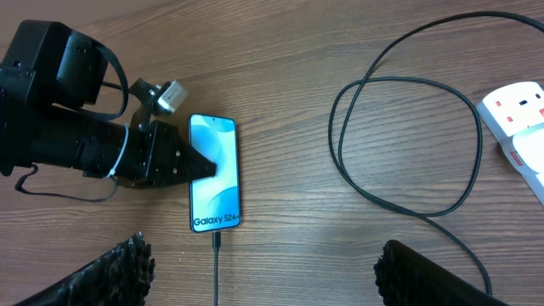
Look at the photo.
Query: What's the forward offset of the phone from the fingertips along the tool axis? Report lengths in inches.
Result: 9.8 in
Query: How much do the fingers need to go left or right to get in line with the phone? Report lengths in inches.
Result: 3.0 in to the left
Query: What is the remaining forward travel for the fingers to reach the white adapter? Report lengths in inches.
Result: 9.9 in
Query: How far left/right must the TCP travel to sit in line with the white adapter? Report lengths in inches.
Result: 11.3 in to the right
